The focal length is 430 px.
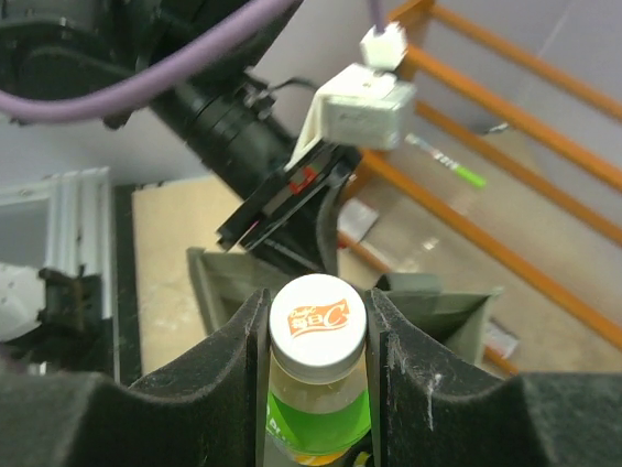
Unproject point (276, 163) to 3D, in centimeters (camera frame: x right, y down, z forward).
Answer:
(-2.1, -4.4, 27.5)

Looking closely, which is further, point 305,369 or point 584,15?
point 584,15

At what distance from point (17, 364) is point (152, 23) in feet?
1.692

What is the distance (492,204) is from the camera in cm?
68.7

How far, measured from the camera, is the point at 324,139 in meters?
0.246

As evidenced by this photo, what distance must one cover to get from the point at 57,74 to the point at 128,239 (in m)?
0.492

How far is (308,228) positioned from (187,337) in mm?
368

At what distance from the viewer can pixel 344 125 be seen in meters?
0.233

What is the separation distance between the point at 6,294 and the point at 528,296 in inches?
25.99

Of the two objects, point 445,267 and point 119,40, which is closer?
point 119,40

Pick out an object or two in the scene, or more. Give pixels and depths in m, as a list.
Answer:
- bottle (316, 404): 0.144 m

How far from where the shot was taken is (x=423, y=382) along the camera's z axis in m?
0.068

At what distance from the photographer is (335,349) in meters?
0.122

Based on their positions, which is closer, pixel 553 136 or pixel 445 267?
pixel 553 136

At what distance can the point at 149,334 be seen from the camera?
1.955 feet

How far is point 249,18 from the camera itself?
5.85 inches

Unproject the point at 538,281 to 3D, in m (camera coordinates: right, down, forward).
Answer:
(0.257, 0.054, 0.475)

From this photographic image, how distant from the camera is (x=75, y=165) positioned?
709 millimetres
